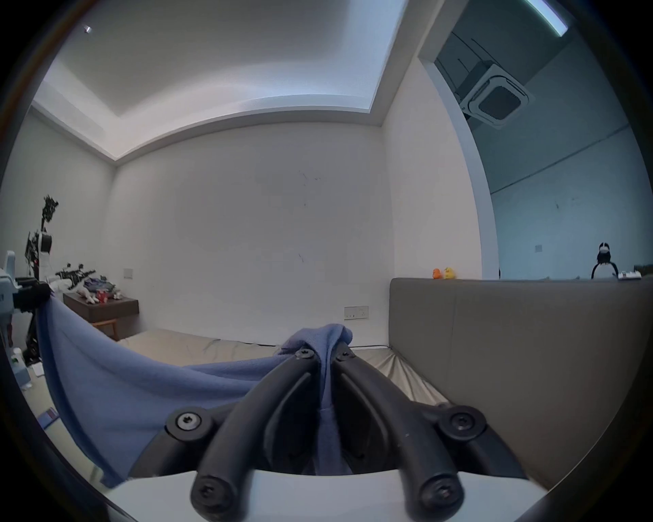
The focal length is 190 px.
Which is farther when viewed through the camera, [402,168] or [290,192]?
[290,192]

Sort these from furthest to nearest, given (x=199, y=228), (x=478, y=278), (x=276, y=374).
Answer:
(x=199, y=228)
(x=478, y=278)
(x=276, y=374)

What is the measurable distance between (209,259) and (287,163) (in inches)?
38.07

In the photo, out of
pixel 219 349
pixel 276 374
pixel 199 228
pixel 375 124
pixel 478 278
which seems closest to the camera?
pixel 276 374

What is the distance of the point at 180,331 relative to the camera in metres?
1.24

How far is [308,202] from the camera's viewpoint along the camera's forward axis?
4.531 feet

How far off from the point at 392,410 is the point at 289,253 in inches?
52.38

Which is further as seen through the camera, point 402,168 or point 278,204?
point 278,204

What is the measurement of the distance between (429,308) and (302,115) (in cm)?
172.8

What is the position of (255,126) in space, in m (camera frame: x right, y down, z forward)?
(-0.651, -1.235, 1.409)

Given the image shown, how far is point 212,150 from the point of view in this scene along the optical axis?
136.5 centimetres

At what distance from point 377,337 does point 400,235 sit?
0.77m

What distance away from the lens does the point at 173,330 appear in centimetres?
123.7

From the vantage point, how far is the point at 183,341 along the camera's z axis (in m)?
1.09

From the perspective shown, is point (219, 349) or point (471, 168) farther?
point (219, 349)

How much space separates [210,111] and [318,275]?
1.92m

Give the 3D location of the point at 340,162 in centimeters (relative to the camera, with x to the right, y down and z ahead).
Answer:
(11.8, -79.9, 142.2)

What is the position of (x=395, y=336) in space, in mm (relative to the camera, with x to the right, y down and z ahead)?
(456, 498, 1167)

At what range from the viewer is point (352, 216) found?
1390mm

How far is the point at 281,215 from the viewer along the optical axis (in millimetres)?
1362

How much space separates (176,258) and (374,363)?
1.67m

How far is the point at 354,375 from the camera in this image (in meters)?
0.07

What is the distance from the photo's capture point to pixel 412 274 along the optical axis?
3.559ft
